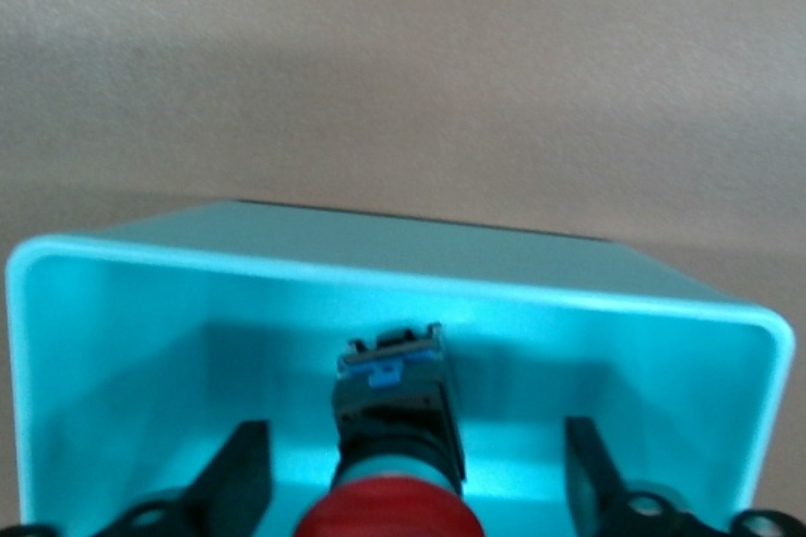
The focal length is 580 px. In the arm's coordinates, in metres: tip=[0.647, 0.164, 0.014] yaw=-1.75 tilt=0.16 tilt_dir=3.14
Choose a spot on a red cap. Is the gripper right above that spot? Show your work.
Red cap: pixel (396, 524)
Where the gripper would land: (422, 392)
Gap right in the image ≈ -0.002 m
Gap up in the image ≈ 0.021 m (as if seen from straight overhead; perspective puts the point's pixel below the landing spot)
Image right, in the arm's axes = (cos(yaw), sin(yaw)) = (cos(-1.75), sin(-1.75)) = (-0.178, -0.984)
Image up, in the arm's axes = (-sin(yaw), cos(yaw)) = (0.984, -0.178)
Move = gap right · image right + gap up · image up = -0.002 · (-0.178, -0.984) + 0.021 · (0.984, -0.178) = (0.021, -0.002) m
New position = tip + move = (0.647, 0.164) + (0.021, -0.002) = (0.668, 0.162) m
Length of the move = √(0.021² + (-0.002)²) = 0.021 m
Lined up (within 0.02 m)? 0.021 ≥ 0.02, so no
